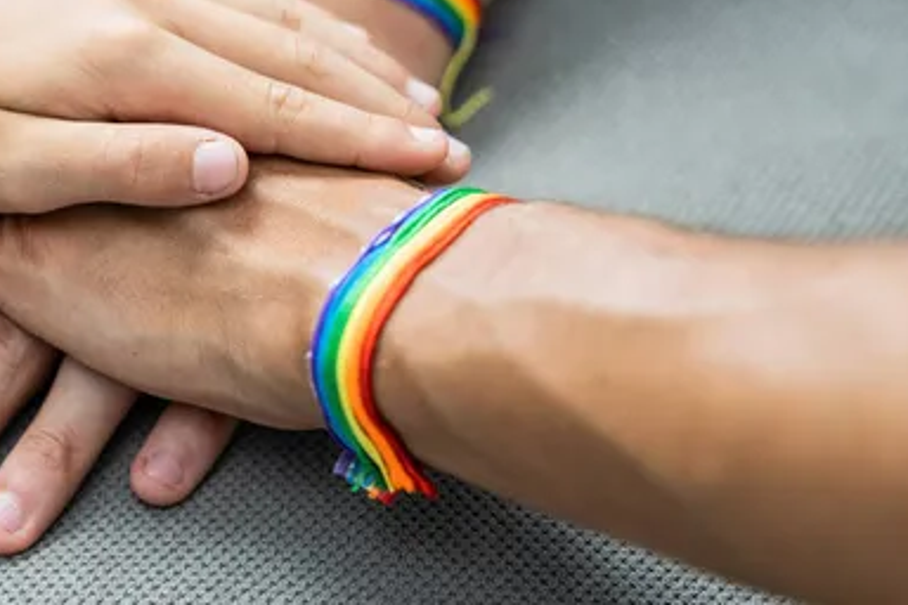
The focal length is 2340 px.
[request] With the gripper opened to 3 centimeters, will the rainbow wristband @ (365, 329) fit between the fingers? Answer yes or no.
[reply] Yes.
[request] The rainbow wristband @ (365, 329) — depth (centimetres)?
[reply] 55.1 centimeters.
